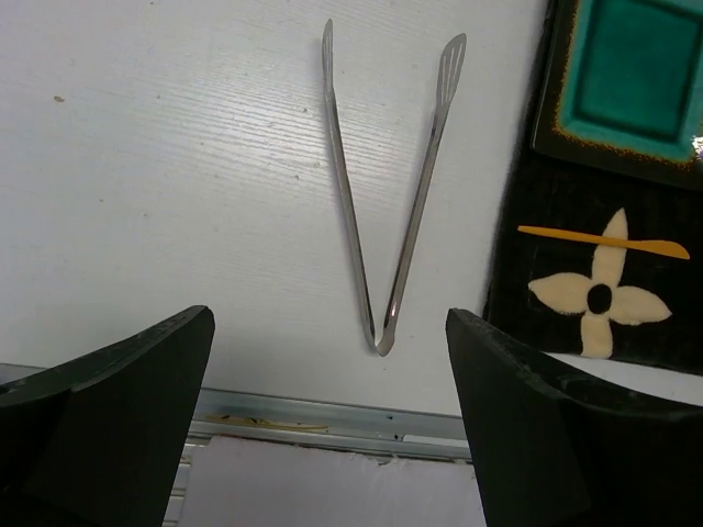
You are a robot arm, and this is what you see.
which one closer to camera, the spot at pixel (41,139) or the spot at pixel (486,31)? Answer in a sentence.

In the depth comparison of the spot at pixel (41,139) and the spot at pixel (486,31), the closer one is the spot at pixel (41,139).

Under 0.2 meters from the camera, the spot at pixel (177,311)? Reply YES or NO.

NO

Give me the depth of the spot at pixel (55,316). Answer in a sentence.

From where the picture was taken, the spot at pixel (55,316) is about 0.336 meters away.

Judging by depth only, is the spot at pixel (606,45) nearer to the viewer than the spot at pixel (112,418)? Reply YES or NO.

NO

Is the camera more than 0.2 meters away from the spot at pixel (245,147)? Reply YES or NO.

YES

